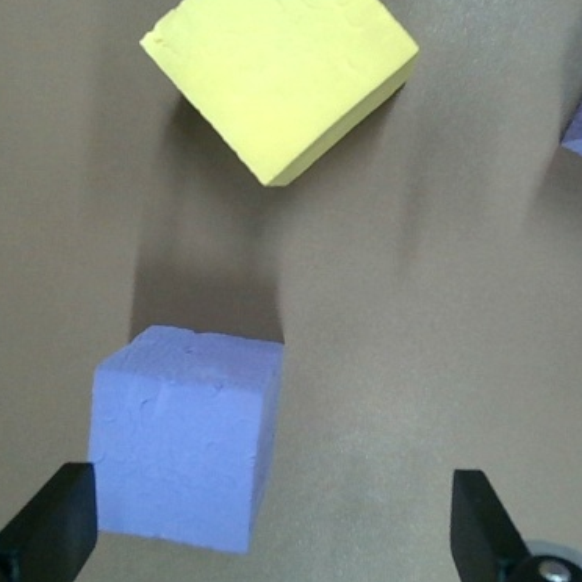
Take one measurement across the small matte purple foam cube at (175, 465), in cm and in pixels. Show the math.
Real size ≈ 7.6 cm
Opposite edges: (165, 538), (195, 334)
Apparent size = √((195 − 165)² + (538 − 334)²) = 206 px
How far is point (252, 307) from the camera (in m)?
0.255
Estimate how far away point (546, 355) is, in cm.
25.0
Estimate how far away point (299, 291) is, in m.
0.253
